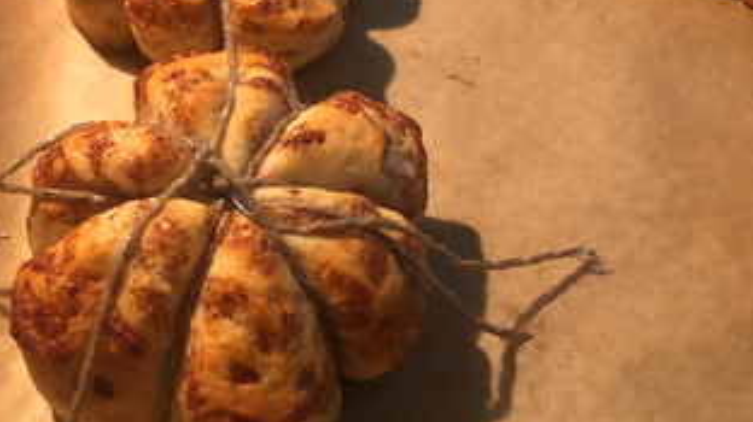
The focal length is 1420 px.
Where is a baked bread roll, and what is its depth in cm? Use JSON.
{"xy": [225, 271], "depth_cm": 30.3}
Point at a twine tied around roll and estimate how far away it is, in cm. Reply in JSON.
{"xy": [242, 201], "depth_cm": 31.4}
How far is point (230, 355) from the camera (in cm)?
29.9
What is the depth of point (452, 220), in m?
0.369
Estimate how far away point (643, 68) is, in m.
0.412
